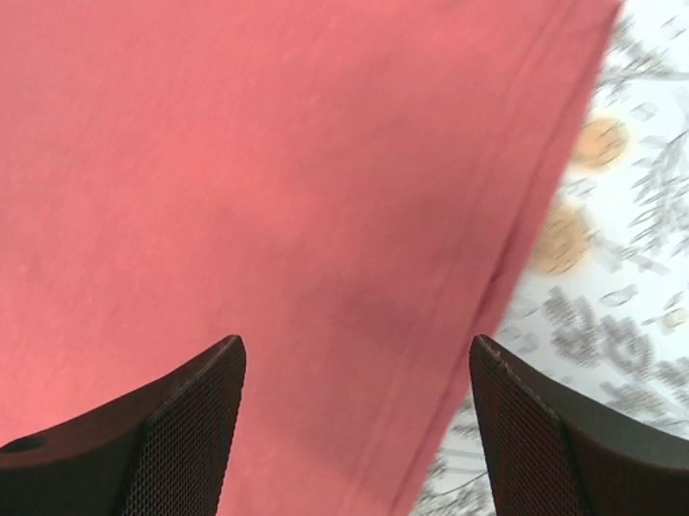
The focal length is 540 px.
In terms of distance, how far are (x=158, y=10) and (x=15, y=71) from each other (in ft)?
0.239

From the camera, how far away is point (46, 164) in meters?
0.243

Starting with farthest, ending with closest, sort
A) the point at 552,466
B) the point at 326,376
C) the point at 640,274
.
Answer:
the point at 326,376, the point at 640,274, the point at 552,466

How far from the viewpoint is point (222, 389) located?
0.410 feet

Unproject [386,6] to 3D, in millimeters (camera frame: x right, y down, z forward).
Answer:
(16, -97, 209)

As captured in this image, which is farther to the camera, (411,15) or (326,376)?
(326,376)

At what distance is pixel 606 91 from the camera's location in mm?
196

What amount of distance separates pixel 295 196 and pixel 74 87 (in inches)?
4.32

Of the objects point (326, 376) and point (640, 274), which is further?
point (326, 376)

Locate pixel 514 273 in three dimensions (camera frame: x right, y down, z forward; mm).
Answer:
(67, 6, 209)

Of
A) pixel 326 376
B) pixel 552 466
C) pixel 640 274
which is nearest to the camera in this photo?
pixel 552 466

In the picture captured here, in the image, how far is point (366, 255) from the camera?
219 millimetres

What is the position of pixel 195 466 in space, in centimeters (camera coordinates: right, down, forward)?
(-3.0, 4.2, 10.6)

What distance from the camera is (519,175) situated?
0.671 ft

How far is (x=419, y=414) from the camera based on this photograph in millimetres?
221

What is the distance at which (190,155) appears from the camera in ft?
0.753

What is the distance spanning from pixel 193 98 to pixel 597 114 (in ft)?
0.527

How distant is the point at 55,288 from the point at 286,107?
13.6 centimetres

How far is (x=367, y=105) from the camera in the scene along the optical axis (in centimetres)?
21.4

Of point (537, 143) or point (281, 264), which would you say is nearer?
point (537, 143)

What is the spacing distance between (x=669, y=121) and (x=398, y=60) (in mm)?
103

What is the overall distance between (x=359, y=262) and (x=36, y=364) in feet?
0.540

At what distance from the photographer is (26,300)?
9.93 inches
